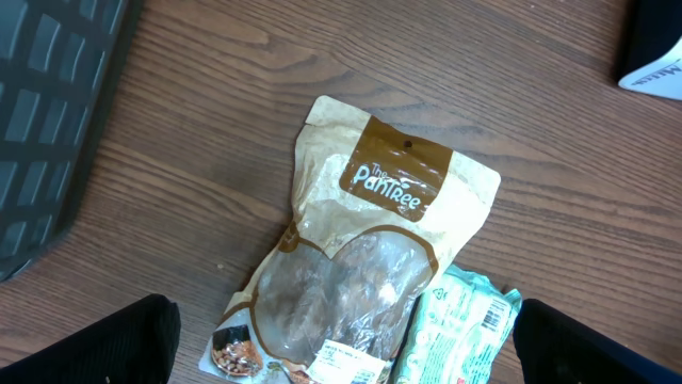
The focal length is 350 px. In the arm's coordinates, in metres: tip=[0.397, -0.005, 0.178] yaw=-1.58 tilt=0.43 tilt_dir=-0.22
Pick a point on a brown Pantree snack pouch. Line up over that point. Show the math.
Brown Pantree snack pouch: at (391, 195)
Going straight down, the gripper lands at: (320, 233)
Error right in the picture ≈ 0.052 m
Error up in the picture ≈ 0.025 m
Picture right, in the arm's axes = (cos(yaw), sin(yaw)) = (cos(-1.58), sin(-1.58)) = (-0.009, -1.000)
Picture up, in the arm's axes = (-sin(yaw), cos(yaw)) = (1.000, -0.009)
Move = error right * picture right + error up * picture up = 0.052 * (-0.009, -1.000) + 0.025 * (1.000, -0.009) = (0.025, -0.052) m
New position = tip + move = (0.397, -0.005) + (0.025, -0.052) = (0.422, -0.057) m
Distance to move = sqrt(0.025^2 + (-0.052)^2) = 0.058 m
Lined up already (within 0.02 m)? 0.058 >= 0.02, so no
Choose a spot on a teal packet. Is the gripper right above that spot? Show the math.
Teal packet: at (465, 316)
Going straight down, the gripper lands at: (320, 233)
Error right in the picture ≈ 0.114 m
Error up in the picture ≈ -0.068 m
Picture right, in the arm's axes = (cos(yaw), sin(yaw)) = (cos(-1.58), sin(-1.58)) = (-0.009, -1.000)
Picture up, in the arm's axes = (-sin(yaw), cos(yaw)) = (1.000, -0.009)
Move = error right * picture right + error up * picture up = 0.114 * (-0.009, -1.000) + (-0.068) * (1.000, -0.009) = (-0.069, -0.113) m
New position = tip + move = (0.397, -0.005) + (-0.069, -0.113) = (0.328, -0.118) m
Distance to move = sqrt((-0.069)^2 + (-0.113)^2) = 0.132 m
Lined up (within 0.02 m)? 0.132 >= 0.02, so no
